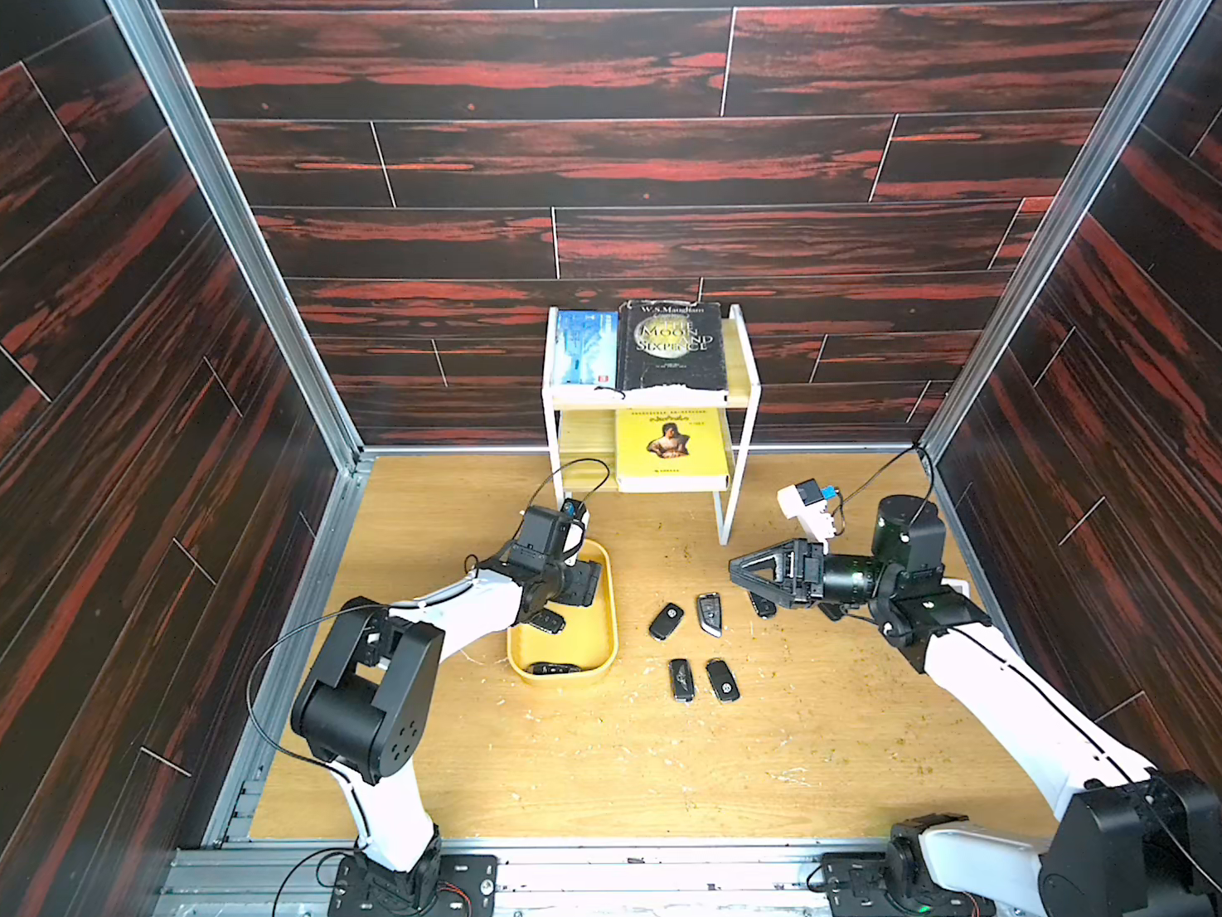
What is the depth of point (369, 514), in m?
1.149
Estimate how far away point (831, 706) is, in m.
0.908
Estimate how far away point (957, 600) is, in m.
0.612
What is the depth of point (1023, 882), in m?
0.511
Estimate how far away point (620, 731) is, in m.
0.878
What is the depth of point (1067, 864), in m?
0.435
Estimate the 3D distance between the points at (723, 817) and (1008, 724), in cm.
42.4
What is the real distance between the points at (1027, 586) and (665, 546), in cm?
59.0
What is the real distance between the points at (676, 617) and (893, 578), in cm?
40.7
